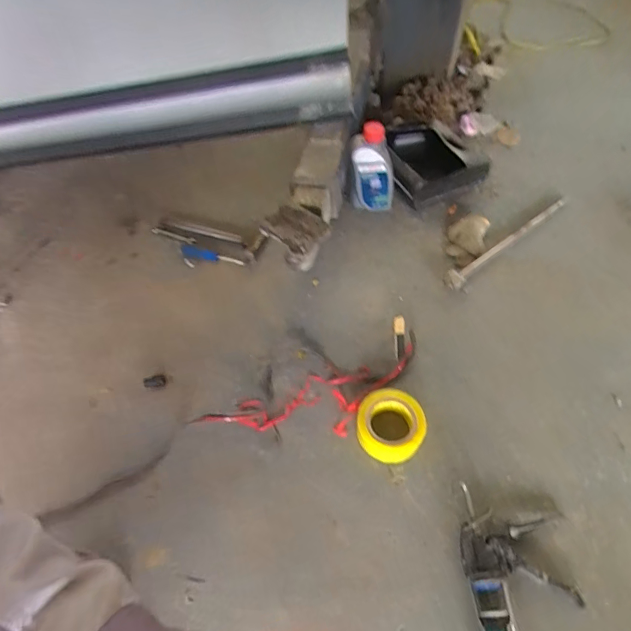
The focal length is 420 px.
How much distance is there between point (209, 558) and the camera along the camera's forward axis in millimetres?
643

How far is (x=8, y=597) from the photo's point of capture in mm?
213

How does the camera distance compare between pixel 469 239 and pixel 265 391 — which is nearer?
pixel 265 391

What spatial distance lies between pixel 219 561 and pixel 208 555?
18 mm

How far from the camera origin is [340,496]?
0.683 m

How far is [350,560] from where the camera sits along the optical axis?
0.647m

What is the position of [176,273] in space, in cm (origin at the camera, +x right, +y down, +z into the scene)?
(-32.9, -9.9, 99.4)

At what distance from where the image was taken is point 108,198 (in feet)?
3.743

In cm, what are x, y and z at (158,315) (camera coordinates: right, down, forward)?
(-35.2, 0.1, 94.2)

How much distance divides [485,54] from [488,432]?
1547 mm

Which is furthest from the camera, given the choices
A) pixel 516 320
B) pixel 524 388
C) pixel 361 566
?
pixel 516 320

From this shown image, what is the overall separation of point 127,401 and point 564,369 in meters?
0.841

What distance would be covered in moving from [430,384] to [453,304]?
194 millimetres

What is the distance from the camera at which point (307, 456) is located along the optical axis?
73.4 cm

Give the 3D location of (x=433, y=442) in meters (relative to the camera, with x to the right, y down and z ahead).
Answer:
(0.205, 0.221, 0.733)

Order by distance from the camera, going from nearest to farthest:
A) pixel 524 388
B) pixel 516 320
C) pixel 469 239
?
1. pixel 524 388
2. pixel 516 320
3. pixel 469 239

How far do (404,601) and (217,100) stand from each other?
814mm

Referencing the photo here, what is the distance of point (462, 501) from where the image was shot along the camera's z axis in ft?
2.138

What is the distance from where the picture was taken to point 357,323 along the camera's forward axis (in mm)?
874

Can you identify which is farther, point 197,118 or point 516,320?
point 516,320

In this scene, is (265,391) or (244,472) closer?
(244,472)

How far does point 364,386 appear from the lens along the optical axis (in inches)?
31.48

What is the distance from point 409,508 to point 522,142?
1.088 metres
